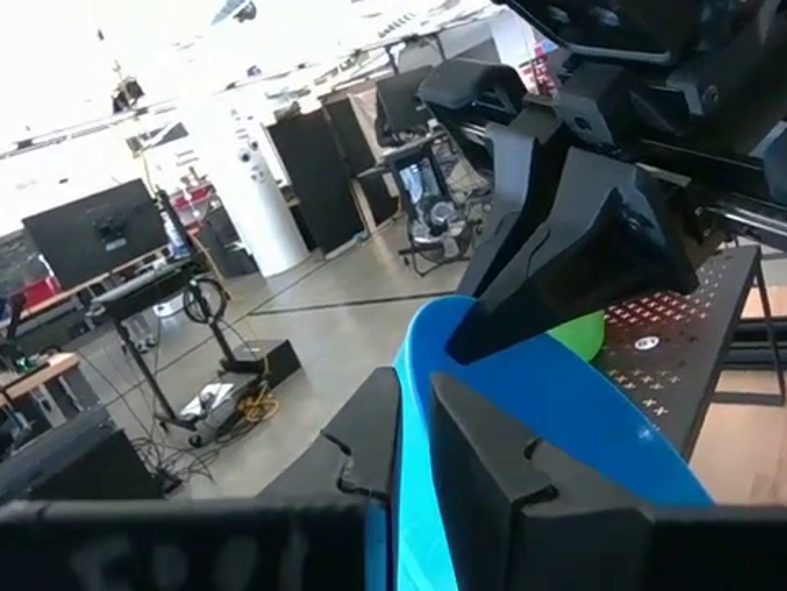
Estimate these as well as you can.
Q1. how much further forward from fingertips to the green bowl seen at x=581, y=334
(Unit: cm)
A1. Approx. 23.9 centimetres.

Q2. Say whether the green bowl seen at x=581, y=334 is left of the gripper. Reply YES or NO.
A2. NO.

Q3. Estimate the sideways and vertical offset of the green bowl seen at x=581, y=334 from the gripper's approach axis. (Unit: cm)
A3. Right by 13.5 centimetres and down by 9.1 centimetres.

